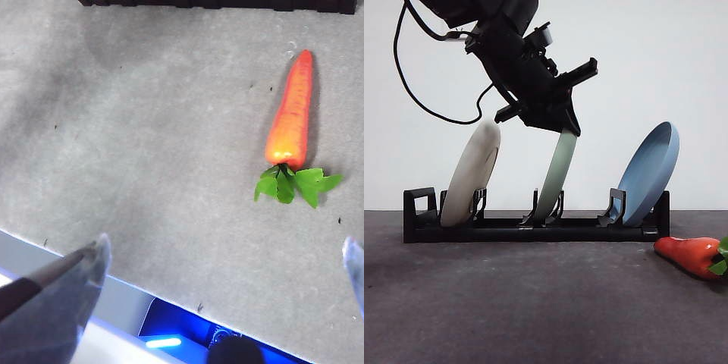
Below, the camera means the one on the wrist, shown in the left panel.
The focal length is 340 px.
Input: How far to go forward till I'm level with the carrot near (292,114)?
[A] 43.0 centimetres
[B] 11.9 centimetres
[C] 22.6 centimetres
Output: [C] 22.6 centimetres
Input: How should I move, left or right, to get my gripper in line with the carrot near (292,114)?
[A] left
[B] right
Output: [B] right
